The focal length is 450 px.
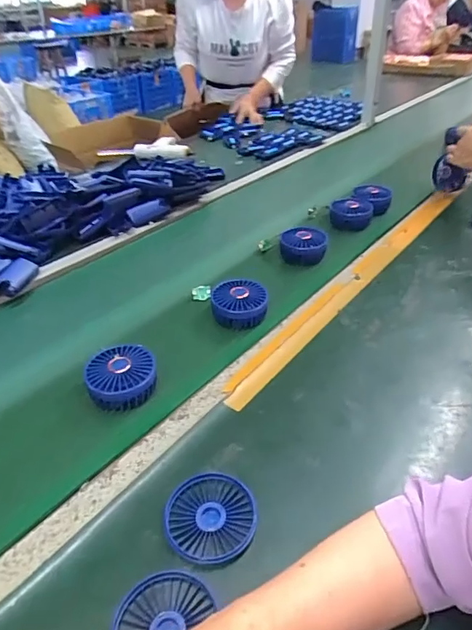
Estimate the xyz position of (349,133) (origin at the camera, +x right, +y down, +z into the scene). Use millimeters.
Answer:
(363, -578, 1425)

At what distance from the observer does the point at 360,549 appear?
0.354 meters

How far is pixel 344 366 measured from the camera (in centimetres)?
61.3

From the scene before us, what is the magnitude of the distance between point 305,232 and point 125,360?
0.424m

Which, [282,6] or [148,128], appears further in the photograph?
[148,128]

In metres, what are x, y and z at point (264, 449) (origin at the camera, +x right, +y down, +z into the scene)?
(0.032, 0.151, 0.516)

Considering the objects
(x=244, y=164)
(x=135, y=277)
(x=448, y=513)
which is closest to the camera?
(x=448, y=513)

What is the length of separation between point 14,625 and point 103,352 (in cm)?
29.3

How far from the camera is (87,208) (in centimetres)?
91.4

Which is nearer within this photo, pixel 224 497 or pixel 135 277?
pixel 224 497

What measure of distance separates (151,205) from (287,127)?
2.337 feet

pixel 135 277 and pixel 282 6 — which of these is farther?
pixel 282 6

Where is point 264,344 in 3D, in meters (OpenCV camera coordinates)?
(0.039, 0.041, 0.635)

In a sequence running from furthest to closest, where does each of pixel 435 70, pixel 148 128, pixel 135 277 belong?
1. pixel 435 70
2. pixel 148 128
3. pixel 135 277

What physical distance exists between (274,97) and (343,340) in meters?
1.280

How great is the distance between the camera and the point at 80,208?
906mm

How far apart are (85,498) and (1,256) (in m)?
0.501

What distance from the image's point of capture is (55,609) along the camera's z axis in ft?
1.264

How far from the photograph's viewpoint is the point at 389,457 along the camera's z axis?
0.517 meters

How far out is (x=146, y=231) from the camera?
916mm

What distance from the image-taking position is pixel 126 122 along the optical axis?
1.584 m

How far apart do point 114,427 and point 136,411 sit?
0.109ft

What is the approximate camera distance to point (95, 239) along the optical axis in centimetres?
89.2
